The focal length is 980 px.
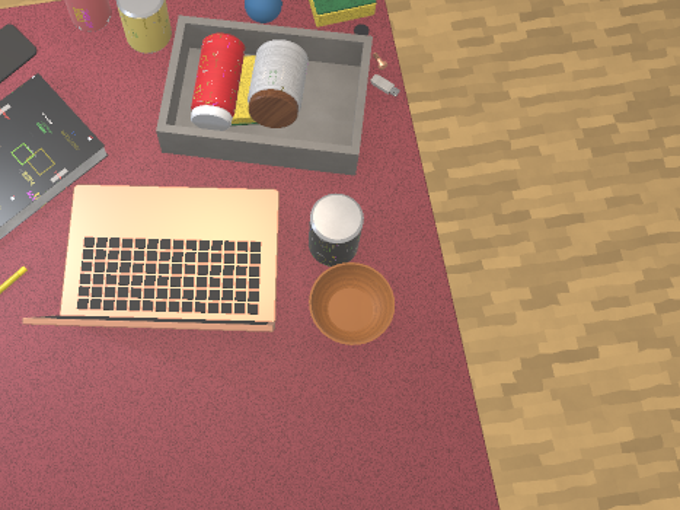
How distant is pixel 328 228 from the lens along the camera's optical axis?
134.3 cm

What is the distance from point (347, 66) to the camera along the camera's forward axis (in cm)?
154.8

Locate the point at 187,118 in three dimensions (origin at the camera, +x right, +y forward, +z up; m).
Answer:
(-0.238, 1.504, 0.213)

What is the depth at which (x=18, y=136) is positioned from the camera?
1445mm

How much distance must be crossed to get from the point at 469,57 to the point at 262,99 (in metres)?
0.986

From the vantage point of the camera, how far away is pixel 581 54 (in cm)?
228.4

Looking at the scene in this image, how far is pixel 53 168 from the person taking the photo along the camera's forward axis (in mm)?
1431

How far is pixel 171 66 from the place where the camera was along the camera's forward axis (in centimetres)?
145.2

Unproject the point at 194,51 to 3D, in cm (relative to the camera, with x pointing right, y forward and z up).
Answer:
(-23.3, 154.3, 32.6)

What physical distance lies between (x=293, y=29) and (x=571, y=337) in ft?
3.106

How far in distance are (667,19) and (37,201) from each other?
1.579 meters

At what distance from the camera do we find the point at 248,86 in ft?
4.911

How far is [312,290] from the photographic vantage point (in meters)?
1.389

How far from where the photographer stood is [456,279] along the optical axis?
82.28 inches

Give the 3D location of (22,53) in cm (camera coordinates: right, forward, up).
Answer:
(-50.8, 152.1, 32.4)
